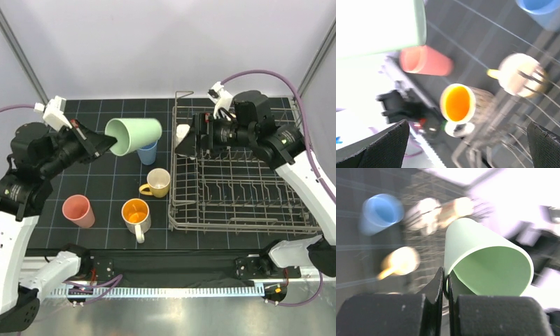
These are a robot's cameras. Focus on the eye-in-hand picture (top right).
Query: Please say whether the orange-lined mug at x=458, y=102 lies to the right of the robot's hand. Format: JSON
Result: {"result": false}
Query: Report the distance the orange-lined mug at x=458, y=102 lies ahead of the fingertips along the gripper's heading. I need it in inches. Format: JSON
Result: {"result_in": 8.8}
